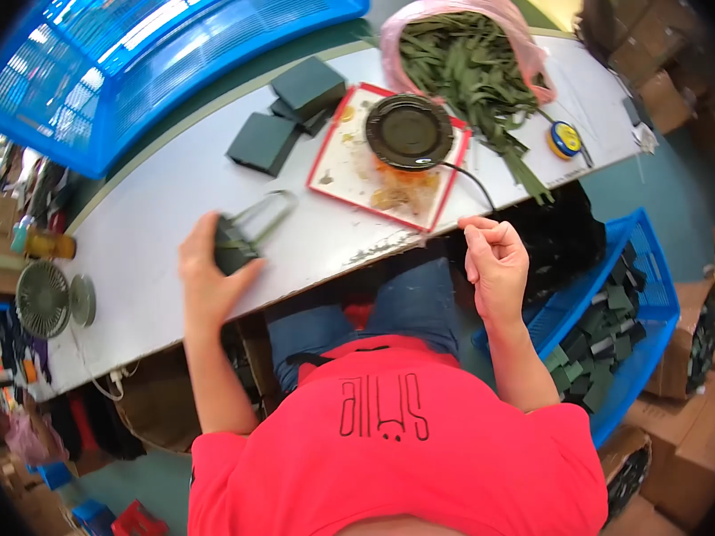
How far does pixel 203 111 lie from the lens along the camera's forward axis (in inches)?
15.21

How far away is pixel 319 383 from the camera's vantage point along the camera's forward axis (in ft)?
0.931

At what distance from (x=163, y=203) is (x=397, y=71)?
0.474 meters

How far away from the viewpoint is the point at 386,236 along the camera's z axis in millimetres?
388

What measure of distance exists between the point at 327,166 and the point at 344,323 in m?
0.315

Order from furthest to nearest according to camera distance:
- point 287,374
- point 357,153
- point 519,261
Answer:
point 287,374 > point 357,153 > point 519,261

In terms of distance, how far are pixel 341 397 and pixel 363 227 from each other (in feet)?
0.763

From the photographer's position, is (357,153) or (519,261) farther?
(357,153)

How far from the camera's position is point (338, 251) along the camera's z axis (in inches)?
15.26

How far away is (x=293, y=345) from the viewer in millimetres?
504

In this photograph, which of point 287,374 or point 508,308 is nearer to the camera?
point 508,308

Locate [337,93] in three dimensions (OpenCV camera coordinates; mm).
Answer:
(-32, -270, 363)

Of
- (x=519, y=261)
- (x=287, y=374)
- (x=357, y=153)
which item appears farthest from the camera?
(x=287, y=374)

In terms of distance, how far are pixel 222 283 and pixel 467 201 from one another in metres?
0.381

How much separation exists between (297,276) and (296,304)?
0.197 meters

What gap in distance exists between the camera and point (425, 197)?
0.350m

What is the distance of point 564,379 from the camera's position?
2.158 feet

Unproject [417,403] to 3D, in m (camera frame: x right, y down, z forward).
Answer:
(0.057, 0.130, 0.235)

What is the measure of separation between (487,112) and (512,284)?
294 millimetres

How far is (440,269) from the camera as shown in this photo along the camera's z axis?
0.548 meters

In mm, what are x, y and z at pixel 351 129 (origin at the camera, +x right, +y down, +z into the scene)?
(-10, -216, 390)

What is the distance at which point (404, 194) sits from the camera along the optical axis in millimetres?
351
